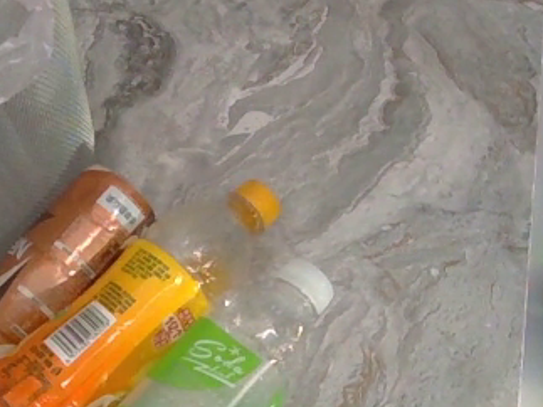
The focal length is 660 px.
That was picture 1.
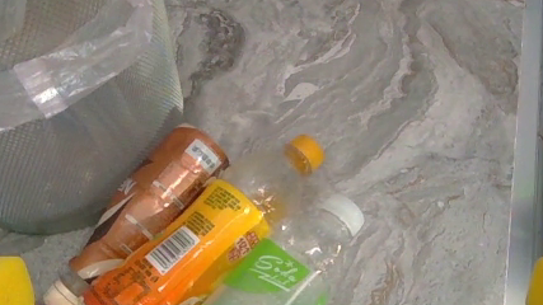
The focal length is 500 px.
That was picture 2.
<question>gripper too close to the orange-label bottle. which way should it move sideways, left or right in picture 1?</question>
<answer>right</answer>
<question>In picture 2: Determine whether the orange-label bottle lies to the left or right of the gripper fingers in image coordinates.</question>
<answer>left</answer>
